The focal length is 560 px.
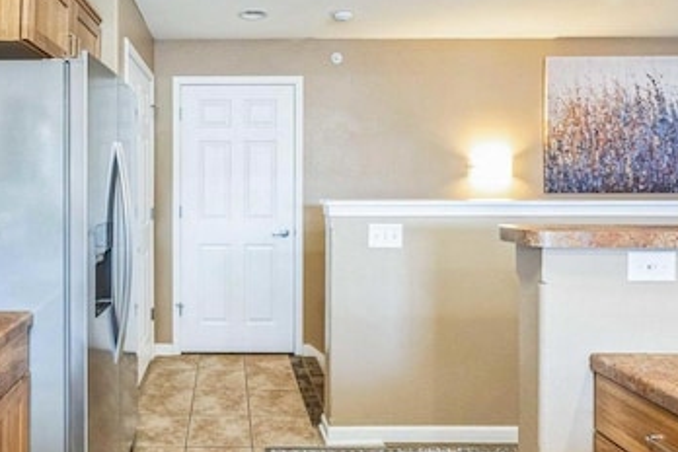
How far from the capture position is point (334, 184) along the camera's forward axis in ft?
14.4

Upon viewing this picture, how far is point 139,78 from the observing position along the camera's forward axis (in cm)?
345

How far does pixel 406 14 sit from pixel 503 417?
8.19 feet

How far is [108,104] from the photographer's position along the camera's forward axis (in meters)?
1.95

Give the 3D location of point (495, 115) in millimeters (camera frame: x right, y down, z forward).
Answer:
(1164, -868, 4594)

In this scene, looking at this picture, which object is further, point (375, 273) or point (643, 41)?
point (643, 41)

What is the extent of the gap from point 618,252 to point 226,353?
127 inches

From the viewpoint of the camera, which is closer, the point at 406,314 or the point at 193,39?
the point at 406,314

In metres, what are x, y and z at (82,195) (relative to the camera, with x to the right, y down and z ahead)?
(-0.84, -0.10, 1.69)

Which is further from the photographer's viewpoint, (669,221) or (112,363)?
(669,221)

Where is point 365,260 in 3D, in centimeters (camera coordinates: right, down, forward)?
(11, 17, 297)

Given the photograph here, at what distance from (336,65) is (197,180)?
140 centimetres

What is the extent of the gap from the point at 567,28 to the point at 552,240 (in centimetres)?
333

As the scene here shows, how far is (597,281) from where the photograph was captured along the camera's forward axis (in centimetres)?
163

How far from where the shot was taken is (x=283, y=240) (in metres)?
4.31

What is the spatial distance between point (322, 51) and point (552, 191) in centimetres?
208

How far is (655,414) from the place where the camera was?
142 cm

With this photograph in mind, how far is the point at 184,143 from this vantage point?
4108 mm

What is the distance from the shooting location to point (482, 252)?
10.1 ft

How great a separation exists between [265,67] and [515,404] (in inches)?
109

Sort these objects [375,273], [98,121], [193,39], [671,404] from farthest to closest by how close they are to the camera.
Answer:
[193,39] > [375,273] > [98,121] > [671,404]

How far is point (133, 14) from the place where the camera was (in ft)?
10.3

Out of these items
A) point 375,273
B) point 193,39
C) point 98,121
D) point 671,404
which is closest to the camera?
point 671,404
